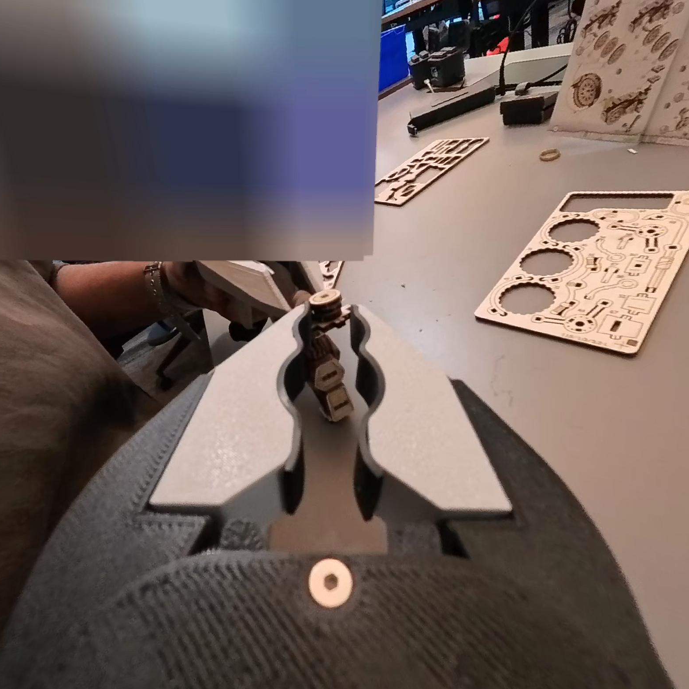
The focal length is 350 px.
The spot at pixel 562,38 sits 1690mm from the camera.
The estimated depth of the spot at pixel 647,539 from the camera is 141mm.
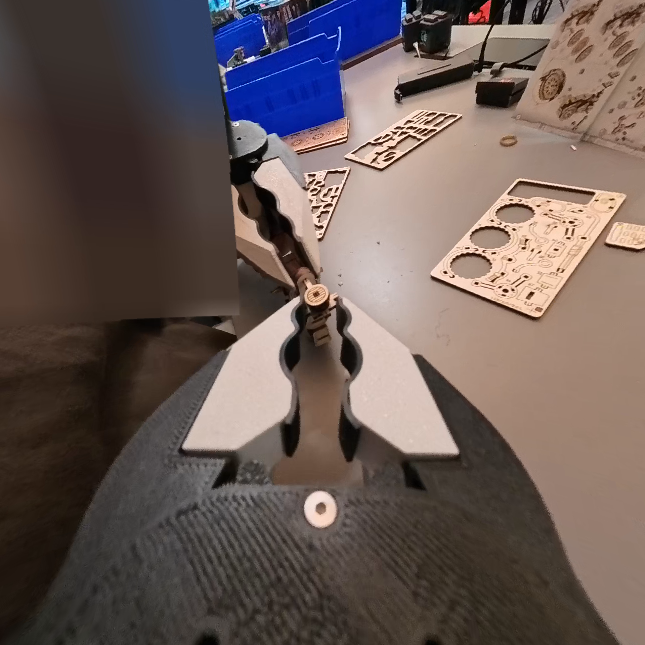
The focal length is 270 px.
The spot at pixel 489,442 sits 66mm from the camera.
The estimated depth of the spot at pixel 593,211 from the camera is 243mm.
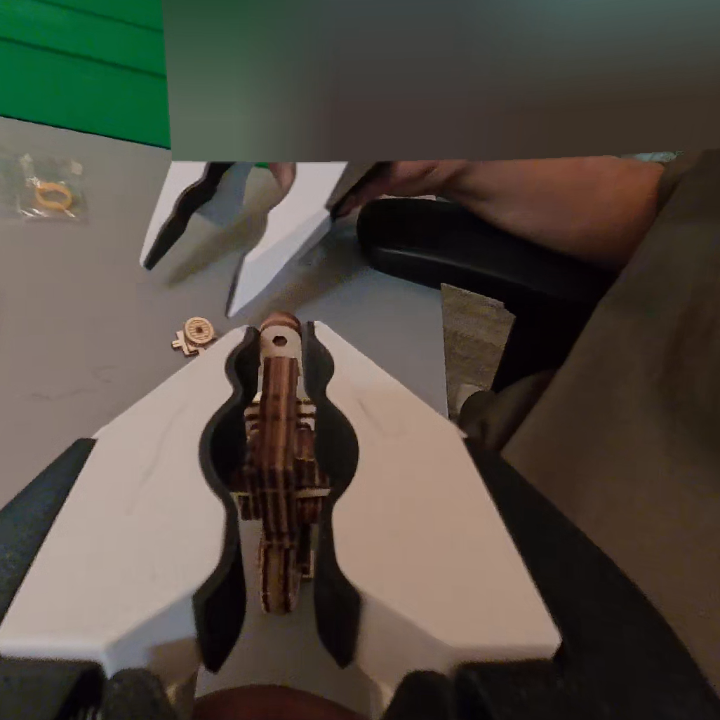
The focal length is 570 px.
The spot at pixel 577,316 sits 398mm from the camera.
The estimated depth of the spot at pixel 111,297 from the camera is 270mm.
